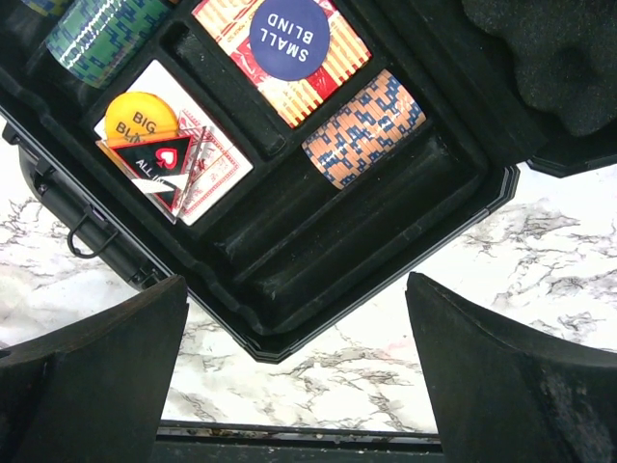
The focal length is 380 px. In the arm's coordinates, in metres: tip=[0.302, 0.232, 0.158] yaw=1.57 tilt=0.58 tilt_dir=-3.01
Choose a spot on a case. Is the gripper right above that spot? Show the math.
Case: pixel (292, 250)
Where the gripper would land: (318, 214)
Gap right in the picture ≈ -0.021 m
Gap up in the picture ≈ -0.030 m
Picture right, in the arm's axes = (cos(yaw), sin(yaw)) = (cos(1.57), sin(1.57)) = (0.001, 1.000)
Picture up, in the arm's axes = (-sin(yaw), cos(yaw)) = (-1.000, 0.001)
Move = gap right · picture right + gap up · picture up = -0.021 · (0.001, 1.000) + (-0.030) · (-1.000, 0.001) = (0.030, -0.021) m
Target = tip + move = (0.302, 0.232) + (0.030, -0.021) = (0.332, 0.211) m
Length of the move = √(0.030² + (-0.021)²) = 0.037 m
Lined up (within 0.02 m)? 0.037 ≥ 0.02, so no
